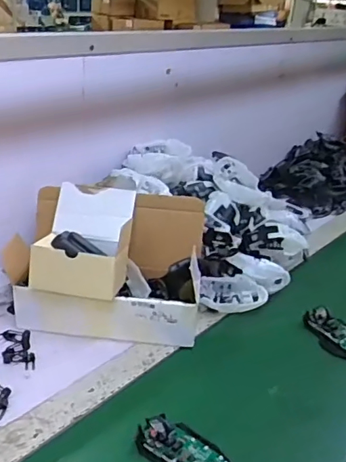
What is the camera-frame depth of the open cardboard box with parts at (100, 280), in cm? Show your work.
Edges: (2, 264), (198, 264)
Physical size parallel to the image plane ≈ 29.2 cm
Apparent size = 198 − 2 = 196 px
Focal length ≈ 510 px
Depth = focal length × physical size ÷ apparent size = 510 × 29.2 ÷ 196 = 76.0 cm
